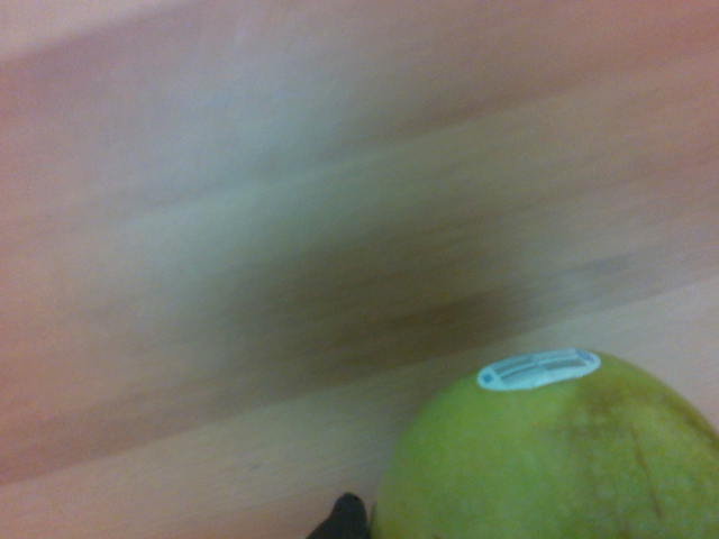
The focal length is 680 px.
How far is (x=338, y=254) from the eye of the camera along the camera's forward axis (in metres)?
0.152

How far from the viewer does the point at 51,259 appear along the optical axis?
150mm

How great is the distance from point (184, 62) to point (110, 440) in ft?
0.290

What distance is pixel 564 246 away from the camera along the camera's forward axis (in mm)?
154

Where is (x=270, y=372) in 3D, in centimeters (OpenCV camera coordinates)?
(-2.1, 2.6, 16.0)

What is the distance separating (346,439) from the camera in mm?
165

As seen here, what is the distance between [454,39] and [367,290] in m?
0.056

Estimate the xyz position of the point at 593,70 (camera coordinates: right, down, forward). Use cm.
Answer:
(4.8, -4.0, 14.1)

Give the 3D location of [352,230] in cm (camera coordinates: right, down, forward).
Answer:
(-0.2, -0.7, 15.0)

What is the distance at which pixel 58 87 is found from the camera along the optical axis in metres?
0.138

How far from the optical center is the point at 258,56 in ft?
0.451

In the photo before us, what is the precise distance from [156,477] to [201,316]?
4.3 cm

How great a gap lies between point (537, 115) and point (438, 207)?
0.028m

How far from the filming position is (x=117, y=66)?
0.450 feet

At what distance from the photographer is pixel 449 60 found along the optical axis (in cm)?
13.9

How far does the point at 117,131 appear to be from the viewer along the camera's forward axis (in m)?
0.141

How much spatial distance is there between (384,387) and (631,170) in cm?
7.4

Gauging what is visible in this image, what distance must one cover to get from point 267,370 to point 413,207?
0.051 metres
